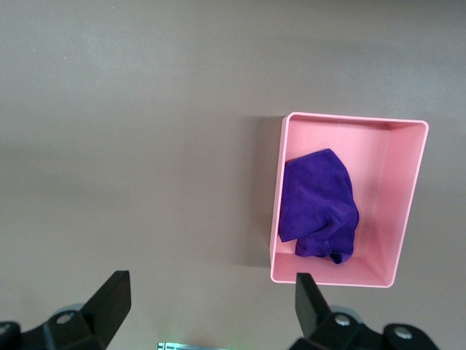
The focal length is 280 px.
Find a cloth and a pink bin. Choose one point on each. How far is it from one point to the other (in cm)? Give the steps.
Cloth: at (319, 214), depth ≈ 58.6 cm
Pink bin: at (381, 151), depth ≈ 58.2 cm
Difference in the image plane ≈ 18.4 cm
Depth difference = 58.6 − 58.2 = 0.4 cm
Total distance = √(difference in the image plane² + depth difference²) = √(18.4² + 0.4²) = 18.4 cm
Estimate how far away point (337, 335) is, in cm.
9.6
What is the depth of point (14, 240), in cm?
62.9
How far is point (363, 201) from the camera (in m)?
0.61
